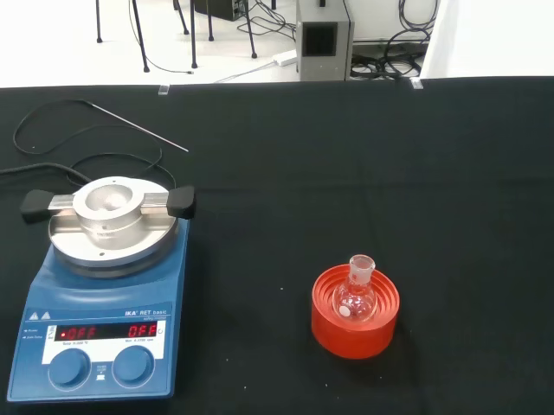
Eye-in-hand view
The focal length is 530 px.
What's the z-distance of the flask at (356, 296) from the camera? Tell me briefly. -> Close to 22.3in.
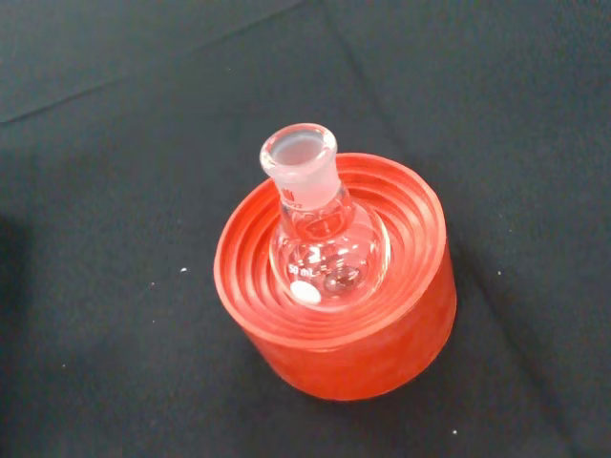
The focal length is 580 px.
What's the z-distance of the red ribbed stand at (337, 325) from the camera? Tell me briefly. -> Close to 8.5in.
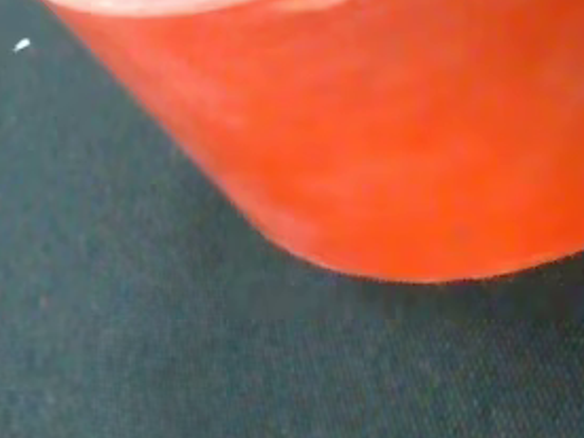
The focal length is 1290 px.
What's the z-distance of the spot at pixel (41, 248) from the camera? Tell me briefly. -> Close to 7.7in.
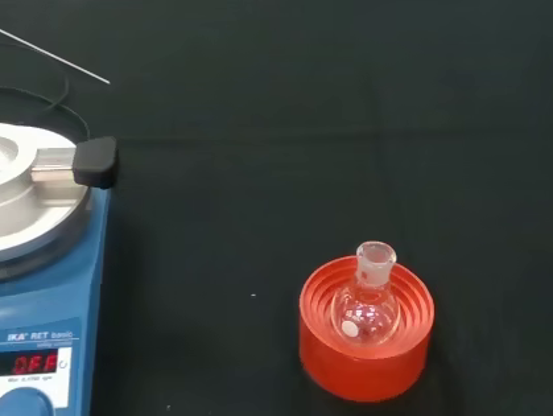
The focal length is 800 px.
What's the z-distance of the spot at pixel (284, 223) from the camera? Tell me briefly. -> Close to 27.7in.
